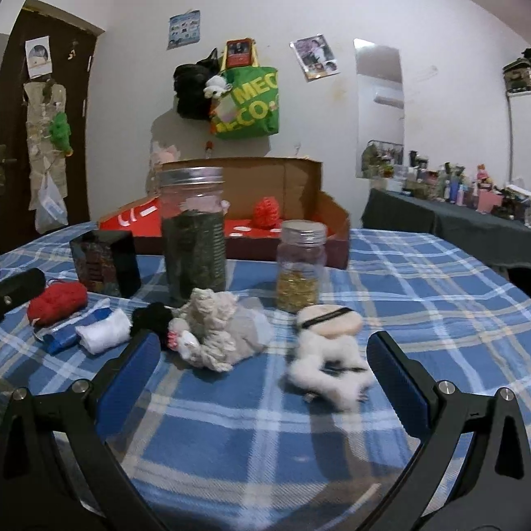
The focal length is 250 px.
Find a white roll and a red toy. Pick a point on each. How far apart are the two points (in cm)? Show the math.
White roll: pixel (108, 332), depth ~ 16.2 cm
Red toy: pixel (267, 210), depth ~ 47.8 cm
Offset in the image plane ~ 19.7 cm
Depth offset = 47.8 - 16.2 = 31.6 cm
Straight-line distance = sqrt(offset in the image plane**2 + depth offset**2) = sqrt(19.7**2 + 31.6**2) = 37.2 cm
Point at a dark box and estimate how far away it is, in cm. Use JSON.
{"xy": [103, 255], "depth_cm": 21.5}
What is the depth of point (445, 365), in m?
0.143
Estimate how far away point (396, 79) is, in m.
1.042
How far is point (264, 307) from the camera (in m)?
0.235
